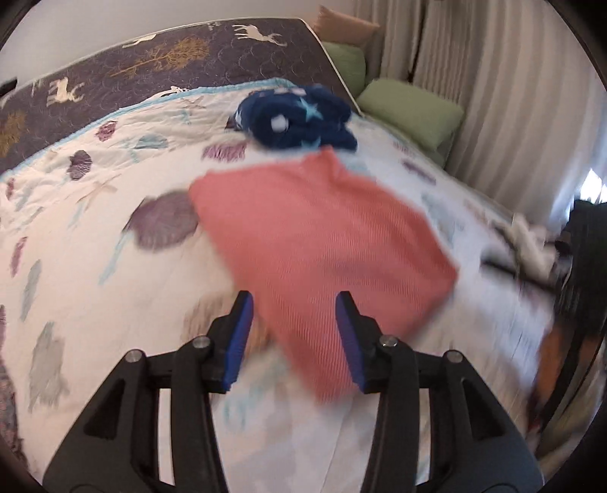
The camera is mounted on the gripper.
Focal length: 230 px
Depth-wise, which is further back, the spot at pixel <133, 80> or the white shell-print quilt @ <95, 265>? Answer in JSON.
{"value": "spot at pixel <133, 80>"}
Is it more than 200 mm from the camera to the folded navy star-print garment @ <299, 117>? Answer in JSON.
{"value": true}
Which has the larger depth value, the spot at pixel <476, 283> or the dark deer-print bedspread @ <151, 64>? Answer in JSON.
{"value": "dark deer-print bedspread @ <151, 64>"}
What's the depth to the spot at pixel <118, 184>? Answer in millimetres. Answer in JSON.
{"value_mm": 318}
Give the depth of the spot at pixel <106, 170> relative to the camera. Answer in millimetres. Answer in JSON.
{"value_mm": 477}
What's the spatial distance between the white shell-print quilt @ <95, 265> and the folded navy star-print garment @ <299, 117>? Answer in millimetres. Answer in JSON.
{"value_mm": 380}
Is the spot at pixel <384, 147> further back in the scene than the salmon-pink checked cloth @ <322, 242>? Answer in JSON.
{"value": true}
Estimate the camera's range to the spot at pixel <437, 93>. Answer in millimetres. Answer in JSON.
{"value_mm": 879}
